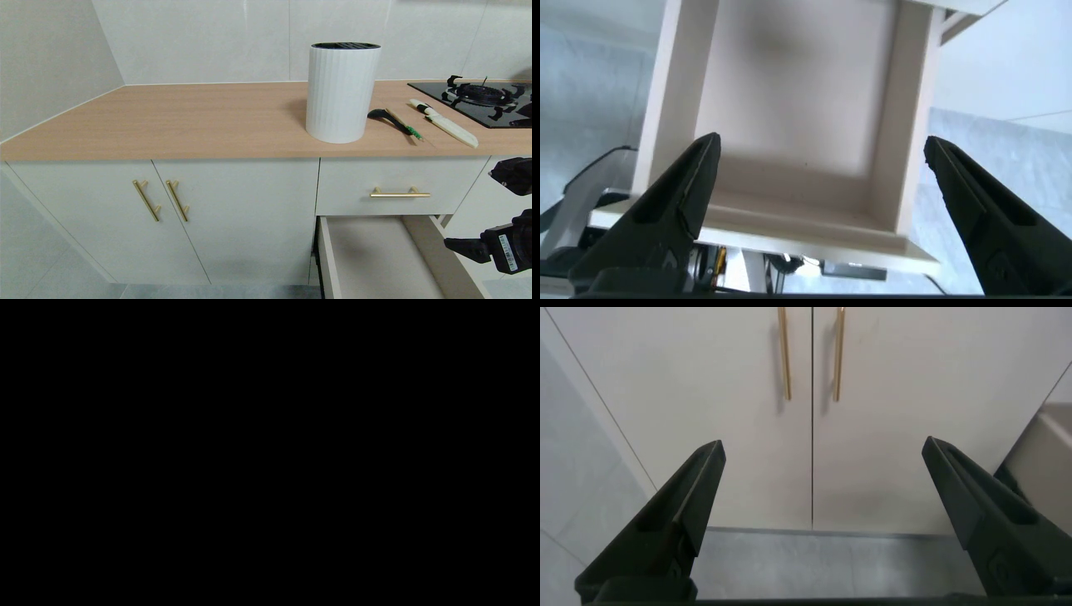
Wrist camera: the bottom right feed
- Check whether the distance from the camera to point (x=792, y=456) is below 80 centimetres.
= Yes
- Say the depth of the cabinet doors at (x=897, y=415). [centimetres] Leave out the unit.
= 49.7
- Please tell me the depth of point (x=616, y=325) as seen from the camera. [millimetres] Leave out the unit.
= 402
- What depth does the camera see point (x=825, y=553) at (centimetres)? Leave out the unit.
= 82.9
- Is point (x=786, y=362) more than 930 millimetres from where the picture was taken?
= No
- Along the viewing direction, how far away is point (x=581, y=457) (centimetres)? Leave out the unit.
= 49.8
